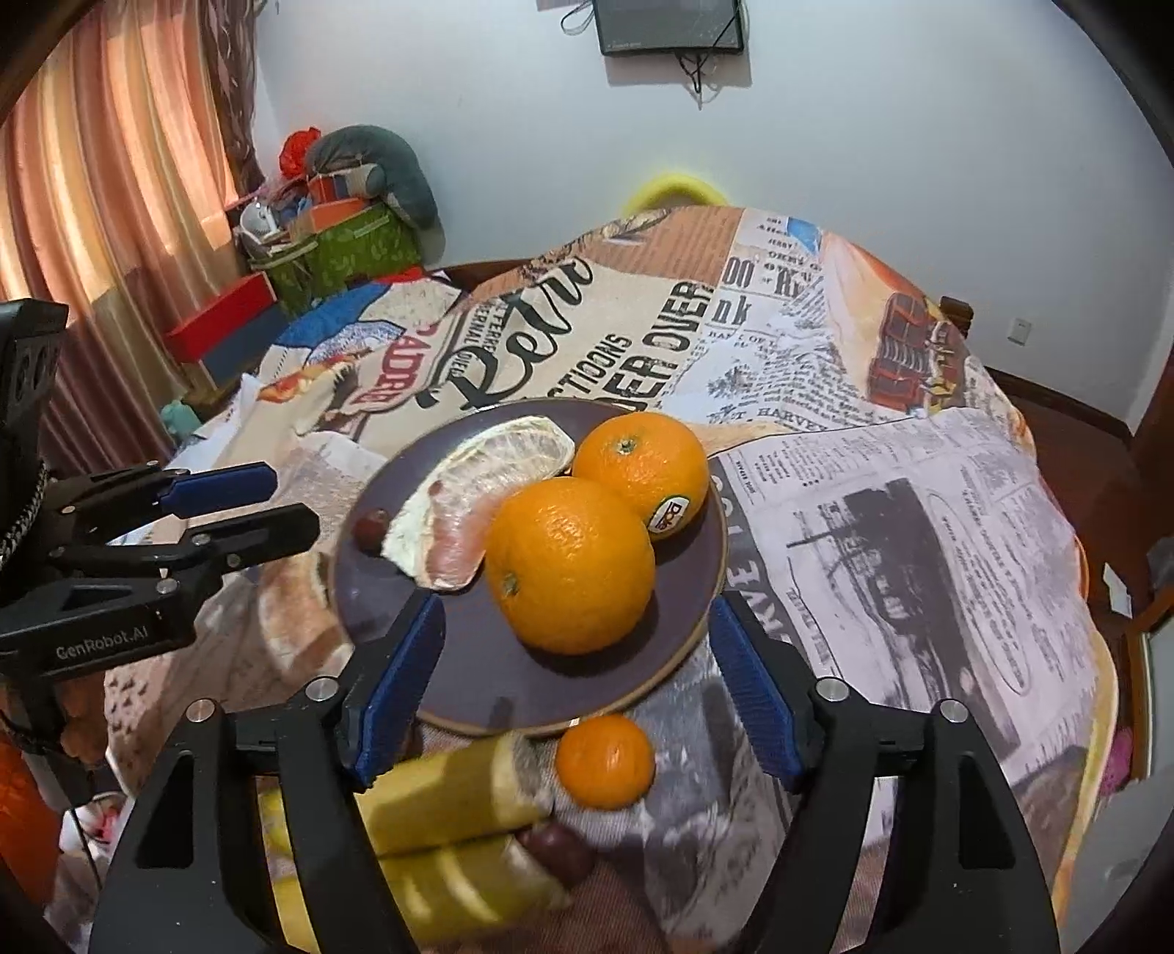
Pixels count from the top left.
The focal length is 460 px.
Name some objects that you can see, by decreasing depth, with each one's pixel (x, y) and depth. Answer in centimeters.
green storage box: [373, 243]; 131.0 cm
gray plush toy: [398, 177]; 122.2 cm
red box: [246, 299]; 81.3 cm
peeled pomelo segment: [437, 538]; 21.4 cm
dark red grape: [369, 531]; 21.3 cm
orange fruit: [654, 461]; 18.6 cm
dark round plate: [483, 680]; 17.3 cm
orange fruit: [570, 567]; 14.4 cm
orange fruit: [605, 762]; 12.4 cm
dark red grape: [560, 850]; 11.2 cm

